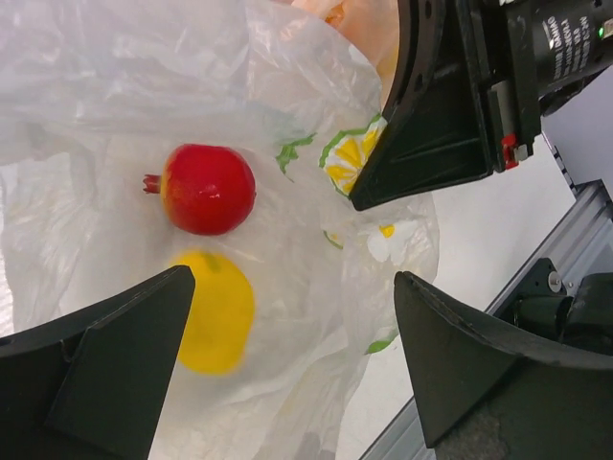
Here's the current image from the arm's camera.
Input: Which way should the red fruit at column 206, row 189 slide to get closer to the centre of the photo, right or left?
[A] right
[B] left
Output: A
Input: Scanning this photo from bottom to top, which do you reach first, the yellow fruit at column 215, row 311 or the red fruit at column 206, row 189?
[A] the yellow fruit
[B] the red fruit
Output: A
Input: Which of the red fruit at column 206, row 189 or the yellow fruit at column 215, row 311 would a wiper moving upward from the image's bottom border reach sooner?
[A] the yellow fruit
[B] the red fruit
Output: A
